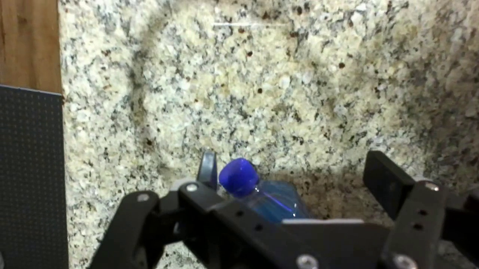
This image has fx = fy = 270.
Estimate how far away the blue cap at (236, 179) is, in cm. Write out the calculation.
True span ~ 3.1 cm
Endpoints: (226, 191), (252, 164)
Span in the image = sqrt((252 - 226)**2 + (191 - 164)**2) = 37 px
Depth = focal length * true span / span in the image = 270 * 3.1 / 37 = 22.6 cm
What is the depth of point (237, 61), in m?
0.239
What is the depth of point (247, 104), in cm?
25.1
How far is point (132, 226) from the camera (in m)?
0.092
